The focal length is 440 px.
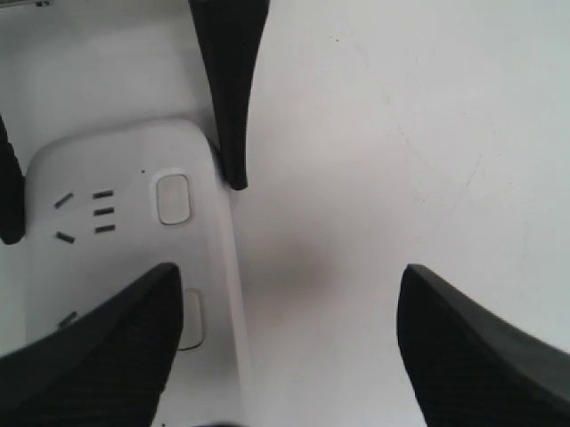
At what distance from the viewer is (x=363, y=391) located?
160 millimetres

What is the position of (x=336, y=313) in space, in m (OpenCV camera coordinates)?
(0.020, 0.045, 0.167)

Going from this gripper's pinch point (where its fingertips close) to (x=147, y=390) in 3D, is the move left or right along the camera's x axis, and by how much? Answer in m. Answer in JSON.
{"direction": "left", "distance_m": 0.031}

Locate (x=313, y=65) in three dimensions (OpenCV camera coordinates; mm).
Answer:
(13, -57, 195)

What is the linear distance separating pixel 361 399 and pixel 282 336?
0.116 ft

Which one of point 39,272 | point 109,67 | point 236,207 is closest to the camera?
point 39,272

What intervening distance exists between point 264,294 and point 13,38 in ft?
0.553

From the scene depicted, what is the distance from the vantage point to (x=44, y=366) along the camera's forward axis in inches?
2.61

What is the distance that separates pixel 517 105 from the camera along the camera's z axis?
7.23 inches

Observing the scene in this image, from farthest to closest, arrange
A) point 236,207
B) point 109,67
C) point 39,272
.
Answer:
point 109,67
point 236,207
point 39,272

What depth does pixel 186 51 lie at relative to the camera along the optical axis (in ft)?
0.660

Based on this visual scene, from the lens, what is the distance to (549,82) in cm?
18.5

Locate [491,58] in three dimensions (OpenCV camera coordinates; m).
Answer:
(0.089, -0.059, 0.190)

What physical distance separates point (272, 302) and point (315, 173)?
5.4 centimetres

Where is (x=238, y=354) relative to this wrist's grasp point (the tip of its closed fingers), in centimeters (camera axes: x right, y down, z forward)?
(-1.7, 1.9, 2.6)

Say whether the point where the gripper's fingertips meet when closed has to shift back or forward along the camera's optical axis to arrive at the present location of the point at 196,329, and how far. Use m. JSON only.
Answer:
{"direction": "forward", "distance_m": 0.025}

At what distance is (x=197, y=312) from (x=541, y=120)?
155 mm

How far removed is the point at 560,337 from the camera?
160mm

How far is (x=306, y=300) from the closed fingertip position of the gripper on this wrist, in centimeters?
5.0

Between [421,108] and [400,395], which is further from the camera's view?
[421,108]

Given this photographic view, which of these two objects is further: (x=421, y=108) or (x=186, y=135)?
(x=421, y=108)

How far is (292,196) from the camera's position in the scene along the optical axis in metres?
0.180

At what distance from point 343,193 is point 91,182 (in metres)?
0.096

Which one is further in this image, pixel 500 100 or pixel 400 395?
pixel 500 100

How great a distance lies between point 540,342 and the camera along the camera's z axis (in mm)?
79

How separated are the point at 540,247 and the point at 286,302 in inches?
3.90

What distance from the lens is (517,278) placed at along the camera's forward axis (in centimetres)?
16.6
